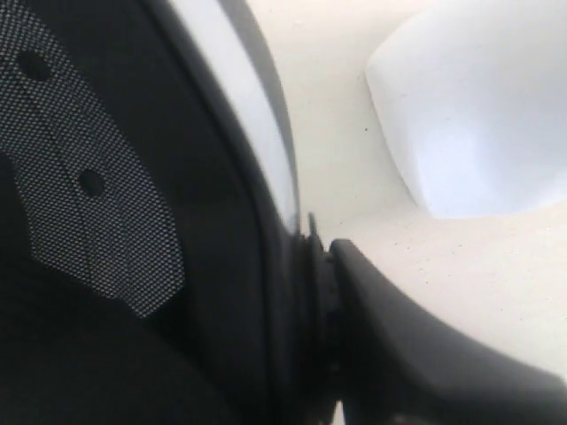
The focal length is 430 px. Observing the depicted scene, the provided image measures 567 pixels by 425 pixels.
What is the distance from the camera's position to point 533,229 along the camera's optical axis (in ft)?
1.087

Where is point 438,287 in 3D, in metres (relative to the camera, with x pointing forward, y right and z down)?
(0.333, 0.119, 0.072)

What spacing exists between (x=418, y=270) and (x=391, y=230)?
0.123ft

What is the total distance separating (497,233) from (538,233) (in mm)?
31

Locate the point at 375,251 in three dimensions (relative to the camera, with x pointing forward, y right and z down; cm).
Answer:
(32.8, 7.0, 4.5)

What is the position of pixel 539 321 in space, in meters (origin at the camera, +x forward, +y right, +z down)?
(0.335, 0.196, 0.098)

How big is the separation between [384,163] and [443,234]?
71 millimetres

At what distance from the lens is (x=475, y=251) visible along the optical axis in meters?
0.332

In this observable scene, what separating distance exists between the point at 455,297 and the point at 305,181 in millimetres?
145

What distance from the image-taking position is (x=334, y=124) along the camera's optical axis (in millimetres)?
324

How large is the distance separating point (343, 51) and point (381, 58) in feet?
0.105

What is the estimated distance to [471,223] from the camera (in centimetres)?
33.1

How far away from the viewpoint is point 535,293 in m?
0.334

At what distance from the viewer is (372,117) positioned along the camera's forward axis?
0.325m

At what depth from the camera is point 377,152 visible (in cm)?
32.6

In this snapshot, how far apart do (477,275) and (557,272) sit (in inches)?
2.40

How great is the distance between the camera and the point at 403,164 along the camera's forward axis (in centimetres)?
31.1

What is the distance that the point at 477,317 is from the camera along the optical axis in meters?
0.334
